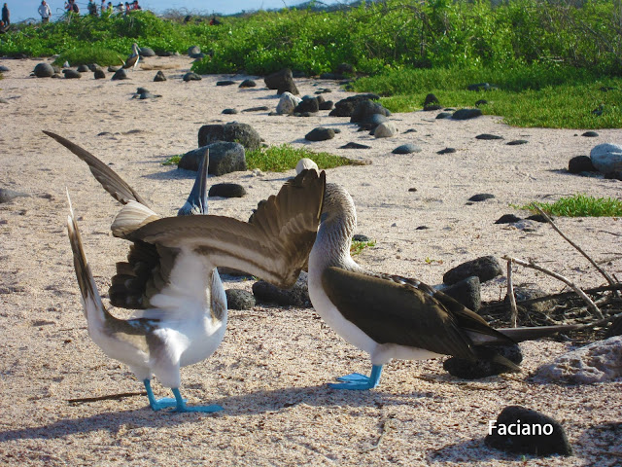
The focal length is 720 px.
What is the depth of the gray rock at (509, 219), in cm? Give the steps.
Edge pixels: (495, 220), (521, 219)
True size ≈ 24.6 cm
Size in pixels = √((521 - 495)² + (220 - 219)²) = 26 px
Depth = focal length × true size / size in pixels = 720 × 24.6 / 26 = 681.2 cm
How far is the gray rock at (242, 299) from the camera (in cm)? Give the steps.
Edge pixels: (226, 299), (255, 299)
True size ≈ 20.2 cm
Size in pixels = 255 - 226 = 29 px
Depth = focal length × true size / size in pixels = 720 × 20.2 / 29 = 501.5 cm
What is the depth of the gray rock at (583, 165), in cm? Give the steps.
Edge pixels: (567, 170), (594, 166)
True size ≈ 33.4 cm
Size in pixels = √((594 - 567)² + (170 - 166)²) = 27 px
Depth = focal length × true size / size in pixels = 720 × 33.4 / 27 = 890.7 cm
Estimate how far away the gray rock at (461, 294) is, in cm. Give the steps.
Edge pixels: (441, 290), (480, 290)
True size ≈ 24.5 cm
Size in pixels = 480 - 441 = 39 px
Depth = focal length × true size / size in pixels = 720 × 24.5 / 39 = 452.3 cm
